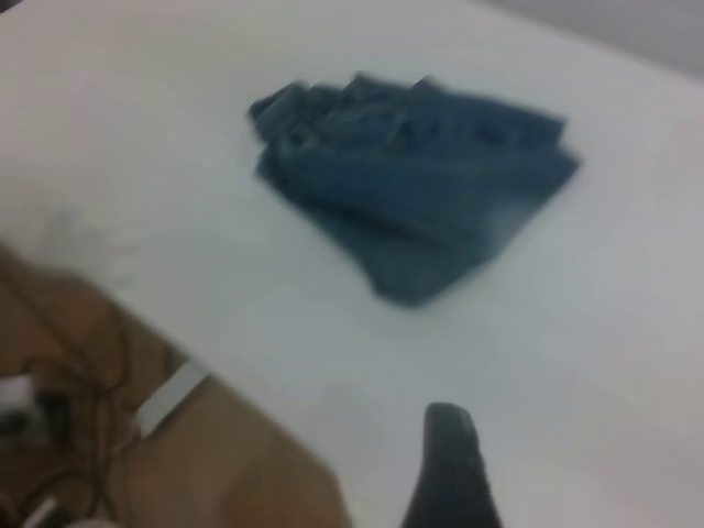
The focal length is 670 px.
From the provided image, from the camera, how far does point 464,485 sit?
0.095 meters

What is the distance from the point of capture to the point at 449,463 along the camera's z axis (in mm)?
102

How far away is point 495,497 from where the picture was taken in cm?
39.6
